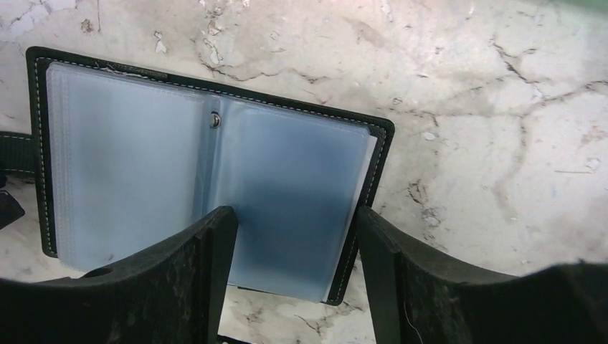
(1) Which way must you shift to be aligned with the card holder @ (163, 146): left or right?
Solution: left
(2) How much distance separates the camera from the card holder @ (163, 146)? Give it in cm. No need to be exact.
Solution: 14
